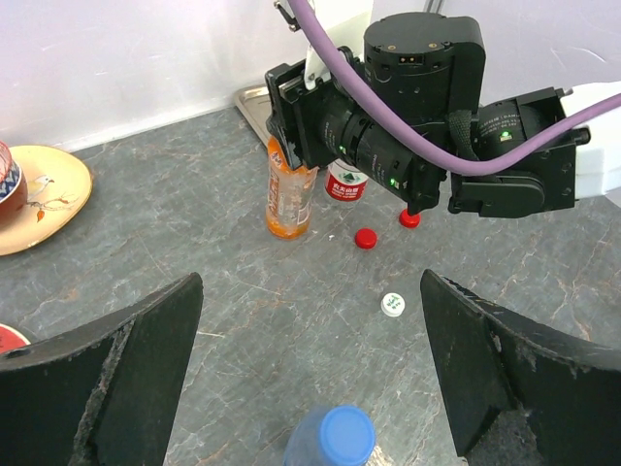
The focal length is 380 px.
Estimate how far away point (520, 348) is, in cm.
8.0
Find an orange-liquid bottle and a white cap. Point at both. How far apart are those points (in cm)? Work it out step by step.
Orange-liquid bottle: pixel (289, 188), depth ≈ 45.5 cm
White cap: pixel (393, 305), depth ≈ 50.4 cm
Gap in the image plane ≈ 20.0 cm
Depth gap = 50.4 - 45.5 = 4.9 cm
Total distance = √(gap in the image plane² + depth gap²) = √(20.0² + 4.9²) = 20.6 cm
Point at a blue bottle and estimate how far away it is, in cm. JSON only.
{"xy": [333, 436], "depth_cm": 21.1}
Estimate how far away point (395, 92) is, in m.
0.227
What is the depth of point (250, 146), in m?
0.670
